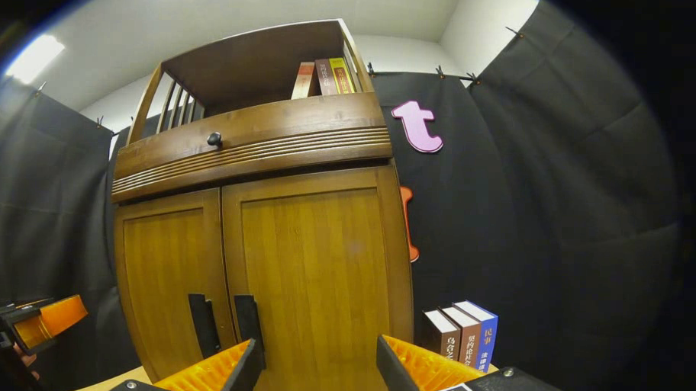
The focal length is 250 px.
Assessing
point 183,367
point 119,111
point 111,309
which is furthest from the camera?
point 119,111

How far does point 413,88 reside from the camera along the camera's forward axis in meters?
1.010

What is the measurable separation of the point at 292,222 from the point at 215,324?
0.771 feet

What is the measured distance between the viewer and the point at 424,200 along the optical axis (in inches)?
33.89

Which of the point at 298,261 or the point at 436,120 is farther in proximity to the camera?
the point at 436,120

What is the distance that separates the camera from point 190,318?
30.2 cm

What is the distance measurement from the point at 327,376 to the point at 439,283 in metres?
0.616

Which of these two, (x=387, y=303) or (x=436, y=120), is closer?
(x=387, y=303)

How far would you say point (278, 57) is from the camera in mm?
671

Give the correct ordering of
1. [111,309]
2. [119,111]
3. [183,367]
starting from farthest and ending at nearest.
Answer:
[119,111] > [111,309] > [183,367]

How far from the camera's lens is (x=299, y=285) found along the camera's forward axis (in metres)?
0.322

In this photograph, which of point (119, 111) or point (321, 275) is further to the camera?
point (119, 111)

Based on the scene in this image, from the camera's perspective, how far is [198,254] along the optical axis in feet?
1.090

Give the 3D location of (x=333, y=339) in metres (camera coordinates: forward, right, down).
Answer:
(0.300, -0.013, 0.239)

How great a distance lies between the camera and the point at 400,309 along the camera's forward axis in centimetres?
31.0

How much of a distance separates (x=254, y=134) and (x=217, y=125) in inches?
3.47

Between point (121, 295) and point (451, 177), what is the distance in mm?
1083

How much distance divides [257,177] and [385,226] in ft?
0.720

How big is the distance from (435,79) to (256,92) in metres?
0.837

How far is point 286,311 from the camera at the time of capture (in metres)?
0.311

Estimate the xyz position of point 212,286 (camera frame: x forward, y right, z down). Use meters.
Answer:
(0.319, -0.215, 0.162)

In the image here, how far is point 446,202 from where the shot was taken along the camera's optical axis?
859 mm

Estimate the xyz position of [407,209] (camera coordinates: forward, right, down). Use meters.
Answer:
(0.850, 0.212, 0.054)
